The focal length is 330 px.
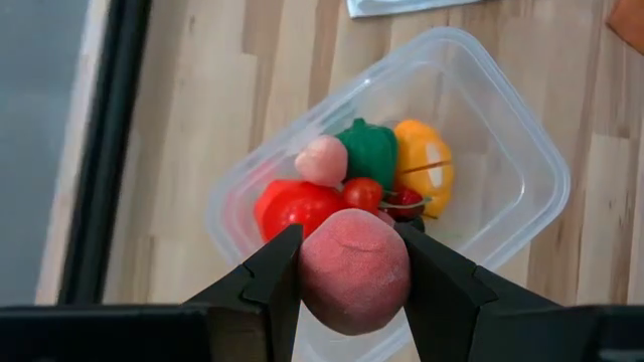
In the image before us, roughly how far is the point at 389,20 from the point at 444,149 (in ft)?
0.378

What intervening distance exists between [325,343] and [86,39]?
28.6 cm

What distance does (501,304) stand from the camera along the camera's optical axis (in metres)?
0.058

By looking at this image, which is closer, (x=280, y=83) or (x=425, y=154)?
(x=425, y=154)

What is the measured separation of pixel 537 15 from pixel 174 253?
1.139ft

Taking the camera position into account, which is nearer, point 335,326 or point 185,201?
point 335,326

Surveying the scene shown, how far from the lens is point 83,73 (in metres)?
0.234

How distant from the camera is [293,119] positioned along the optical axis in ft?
0.814

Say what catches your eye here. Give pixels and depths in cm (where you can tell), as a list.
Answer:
- clear tupperware [523,172]
- round pink-red fruit [354,272]: 8.0 cm

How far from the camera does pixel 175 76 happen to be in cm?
24.4

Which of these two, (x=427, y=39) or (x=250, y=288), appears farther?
(x=427, y=39)

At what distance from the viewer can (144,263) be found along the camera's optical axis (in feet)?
0.775

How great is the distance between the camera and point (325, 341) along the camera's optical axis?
0.798 ft

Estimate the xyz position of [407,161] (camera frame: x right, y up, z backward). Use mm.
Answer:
(57, 16, -225)

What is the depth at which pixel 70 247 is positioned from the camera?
0.226 meters

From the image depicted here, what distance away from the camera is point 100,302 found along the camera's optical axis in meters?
0.232

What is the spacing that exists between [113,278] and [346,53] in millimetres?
241

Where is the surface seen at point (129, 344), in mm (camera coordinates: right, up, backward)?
(-21, -18, -35)
